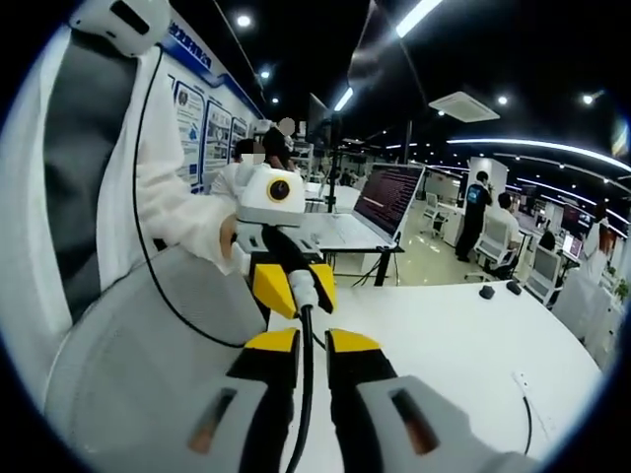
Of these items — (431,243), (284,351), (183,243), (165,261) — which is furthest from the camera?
(431,243)

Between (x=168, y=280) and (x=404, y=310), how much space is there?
0.557 meters

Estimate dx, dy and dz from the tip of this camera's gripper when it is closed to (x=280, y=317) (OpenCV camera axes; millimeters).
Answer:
(-87, 126, 336)

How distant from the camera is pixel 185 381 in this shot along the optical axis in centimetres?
17.8

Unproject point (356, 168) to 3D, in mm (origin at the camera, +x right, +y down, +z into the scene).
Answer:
(981, -1667, 4740)

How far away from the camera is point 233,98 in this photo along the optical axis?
2592mm

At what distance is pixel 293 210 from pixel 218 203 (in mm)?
135

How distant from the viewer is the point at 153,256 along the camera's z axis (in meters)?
0.213

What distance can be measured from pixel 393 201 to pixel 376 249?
173 mm

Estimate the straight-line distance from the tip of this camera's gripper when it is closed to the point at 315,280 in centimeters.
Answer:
4.8

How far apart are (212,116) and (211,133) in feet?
0.776

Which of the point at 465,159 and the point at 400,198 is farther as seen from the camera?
the point at 465,159

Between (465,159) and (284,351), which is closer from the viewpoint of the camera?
(284,351)

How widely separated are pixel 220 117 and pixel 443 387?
332.6 cm

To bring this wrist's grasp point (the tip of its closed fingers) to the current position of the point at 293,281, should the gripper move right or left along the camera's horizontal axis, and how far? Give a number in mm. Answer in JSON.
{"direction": "left", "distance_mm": 21}

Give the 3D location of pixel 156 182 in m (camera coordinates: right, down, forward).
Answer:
(-0.239, -0.083, 0.236)

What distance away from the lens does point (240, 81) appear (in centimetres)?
260.7

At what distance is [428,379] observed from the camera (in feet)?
0.976

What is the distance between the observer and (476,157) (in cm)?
424.0

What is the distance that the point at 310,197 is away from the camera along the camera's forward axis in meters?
1.484

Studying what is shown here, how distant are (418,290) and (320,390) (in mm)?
492

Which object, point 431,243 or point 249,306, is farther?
point 431,243

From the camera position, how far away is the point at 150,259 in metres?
0.202

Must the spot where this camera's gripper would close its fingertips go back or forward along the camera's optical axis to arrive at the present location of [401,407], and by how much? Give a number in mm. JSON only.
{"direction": "back", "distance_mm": 80}

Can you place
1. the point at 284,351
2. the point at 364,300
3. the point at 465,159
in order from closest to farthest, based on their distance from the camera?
the point at 284,351, the point at 364,300, the point at 465,159

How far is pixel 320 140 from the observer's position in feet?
5.004

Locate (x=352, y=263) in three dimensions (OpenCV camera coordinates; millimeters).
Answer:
(410, 281, 2276)
